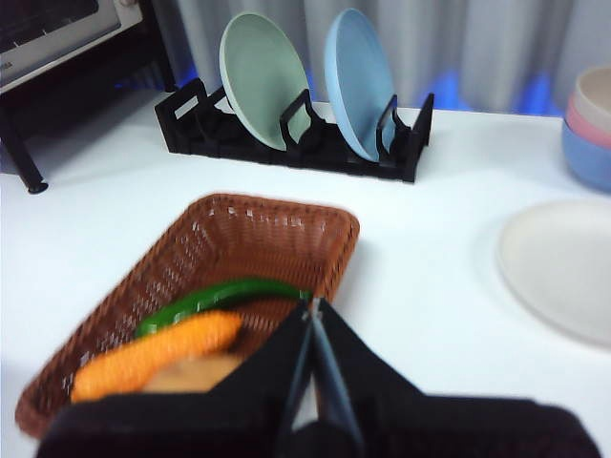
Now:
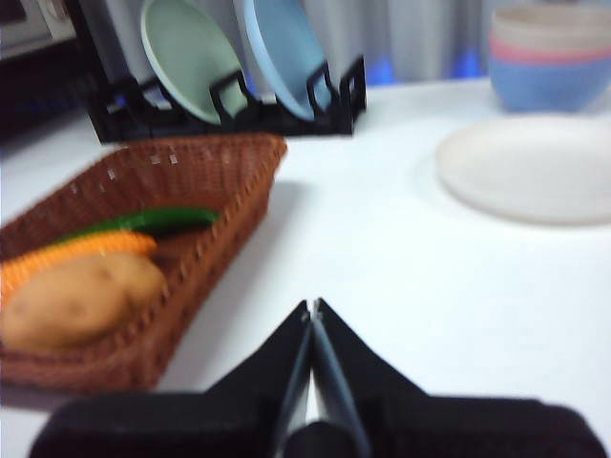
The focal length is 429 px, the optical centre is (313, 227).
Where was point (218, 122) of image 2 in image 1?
[284, 149]
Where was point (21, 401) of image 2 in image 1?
out of view
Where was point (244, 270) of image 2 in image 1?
hidden
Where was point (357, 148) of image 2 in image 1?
[419, 198]
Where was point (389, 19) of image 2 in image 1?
[465, 42]
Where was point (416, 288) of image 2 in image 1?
hidden
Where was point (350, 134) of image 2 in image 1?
[413, 179]
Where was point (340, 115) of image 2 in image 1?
[405, 161]
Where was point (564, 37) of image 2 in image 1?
out of view
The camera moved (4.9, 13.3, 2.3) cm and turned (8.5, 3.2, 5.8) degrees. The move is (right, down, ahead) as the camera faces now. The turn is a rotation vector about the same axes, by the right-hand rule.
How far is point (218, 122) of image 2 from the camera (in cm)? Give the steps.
Same point in image 1: (284, 149)
Lens distortion: small
With the camera's turn undone = (284, 149) rotated by (-8.5, -3.2, -5.8) degrees = (256, 218)
Parallax in y = 218 − 122 = 96 px
Pixels from centre = 218 − 227 = -9 px
Depth = (focal length × move down − pixels from centre × move ahead) ÷ parallax = (429 × 13.3 − (-9) × 2.3) ÷ 96 = (5705.7 − (-20.7)) ÷ 96 = 5726.4 ÷ 96 = 59.6 cm
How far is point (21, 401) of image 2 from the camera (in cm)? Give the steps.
Same point in image 1: out of view, so can't triangulate
Estimated depth ≈ 26.2 cm
